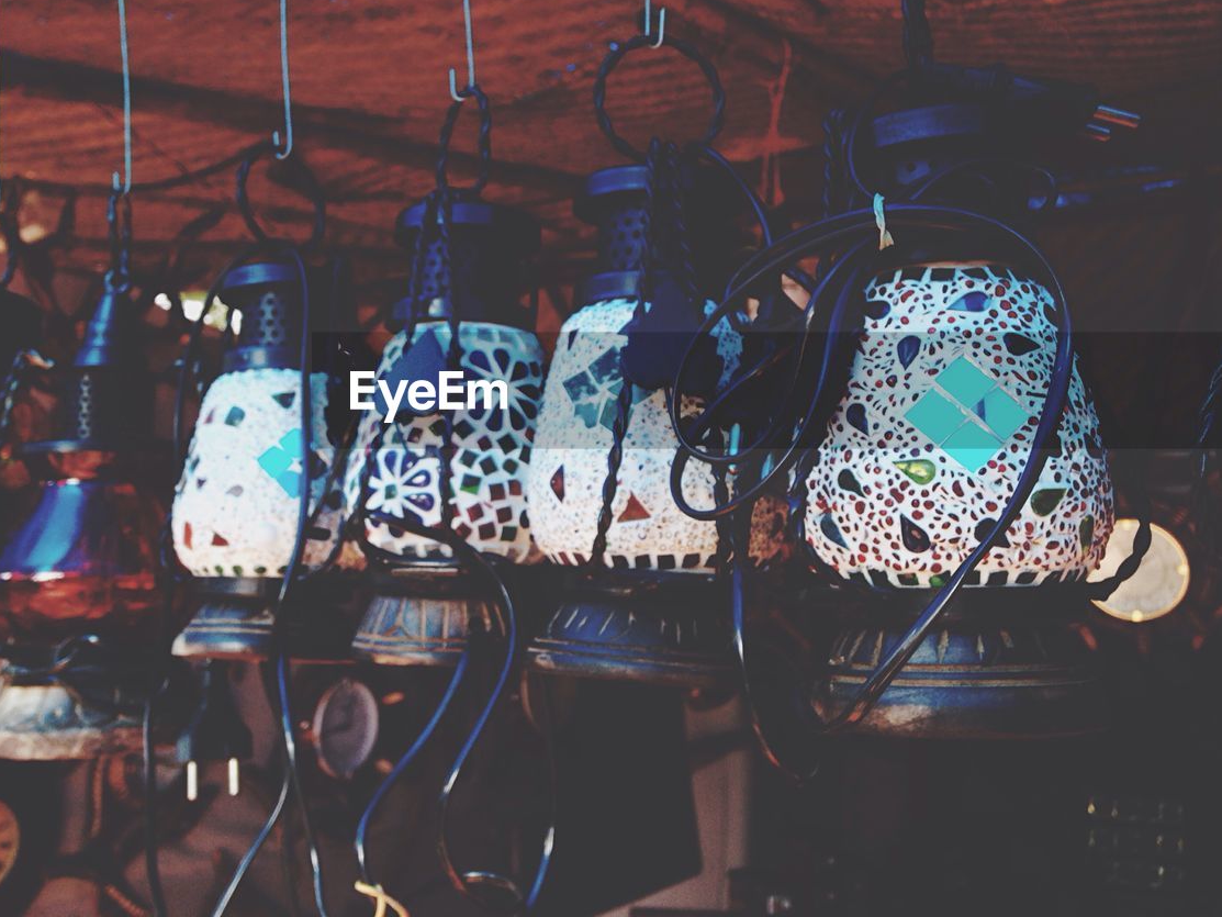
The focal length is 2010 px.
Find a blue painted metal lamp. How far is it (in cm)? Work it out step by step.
Location: (81, 561)
Edges: (52, 756), (124, 249)
Apparent size = sqrt((124 - 52)^2 + (756 - 249)^2) = 512 px
Real size: about 28.6 cm
Depth = focal length * real size / apparent size = 2010 * 28.6 / 512 = 112.3 cm
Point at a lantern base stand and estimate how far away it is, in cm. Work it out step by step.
Location: (977, 671)
Edges: (822, 682), (1092, 666)
Apparent size = sqrt((1092 - 822)^2 + (682 - 666)^2) = 270 px
Real size: about 11.0 cm
Depth = focal length * real size / apparent size = 2010 * 11.0 / 270 = 81.9 cm
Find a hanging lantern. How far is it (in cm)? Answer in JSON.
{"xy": [944, 416], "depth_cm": 81.2}
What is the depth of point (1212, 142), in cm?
130.6
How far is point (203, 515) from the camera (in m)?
1.011
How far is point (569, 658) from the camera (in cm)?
90.6
